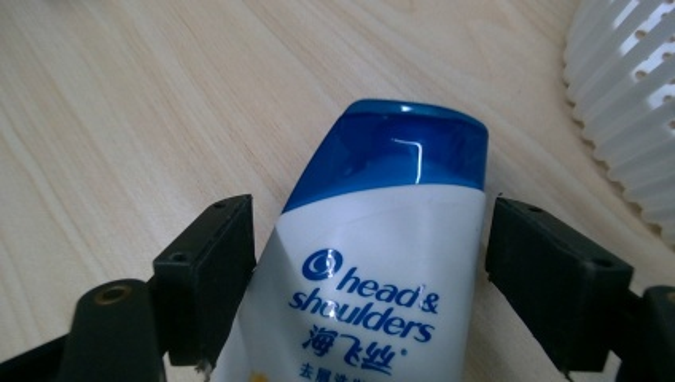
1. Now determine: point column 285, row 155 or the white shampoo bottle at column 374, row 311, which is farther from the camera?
Point column 285, row 155 is deeper.
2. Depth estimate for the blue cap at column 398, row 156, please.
Around 3.0 inches.
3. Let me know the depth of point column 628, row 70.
It's roughly 3.5 inches from the lens.
